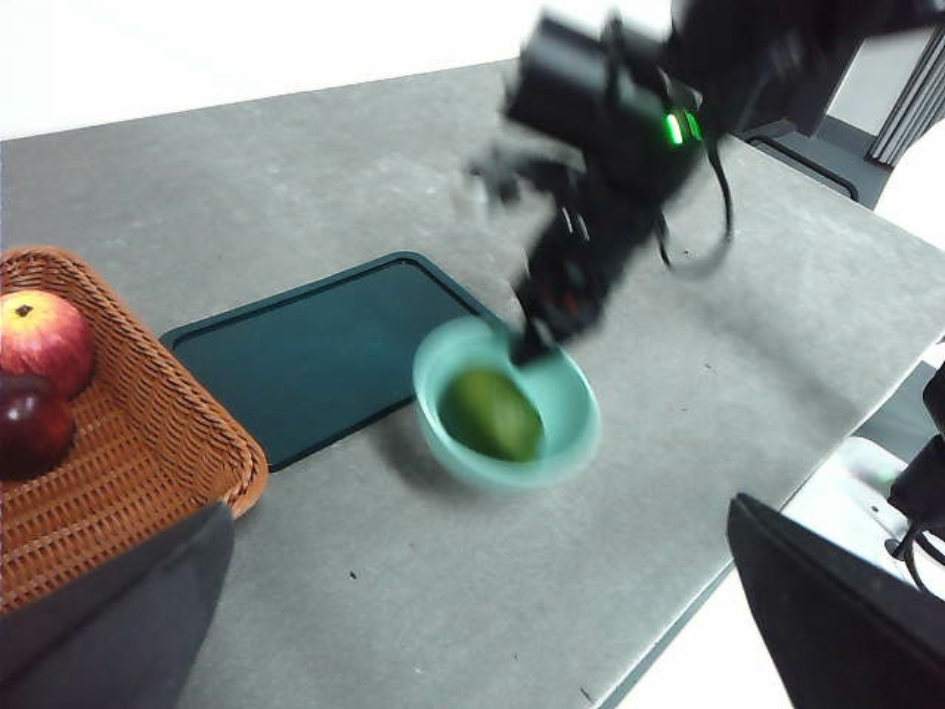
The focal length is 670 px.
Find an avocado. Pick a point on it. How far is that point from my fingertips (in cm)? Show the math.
Where the fingertips would meet: at (489, 516), depth ≈ 12.3 cm
Avocado: at (492, 415), depth ≈ 45.8 cm
Forward = object depth − fingertip depth = 45.8 − 12.3 = 33.5 cm
Right of the fingertips ≈ 0.5 cm
Down from the fingertips ≈ 1.2 cm
Distance = √(forward² + right² + down²) = √(33.5² + 0.5² + 1.2²) = 33.5 cm
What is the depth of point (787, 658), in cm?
10.3
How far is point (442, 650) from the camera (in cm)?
40.7
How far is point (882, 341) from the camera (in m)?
0.733
